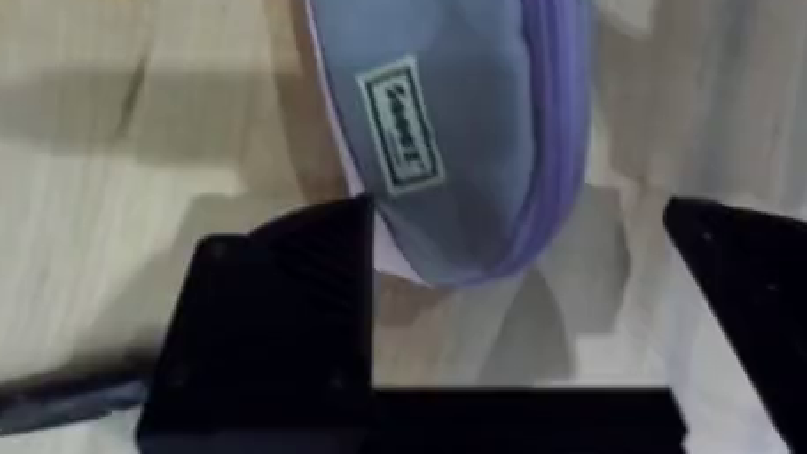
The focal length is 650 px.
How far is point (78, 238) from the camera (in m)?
0.227
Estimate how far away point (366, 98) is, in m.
0.208
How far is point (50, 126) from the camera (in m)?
0.226
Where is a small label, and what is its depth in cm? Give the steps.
Location: (403, 139)
Edges: (385, 66), (417, 188)
Span in the image = sqrt((417 - 385)^2 + (188 - 66)^2) = 126 px
True span: about 4.0 cm
Distance from the camera = focal length * true span / span in the image = 650 * 4.0 / 126 = 20.6 cm
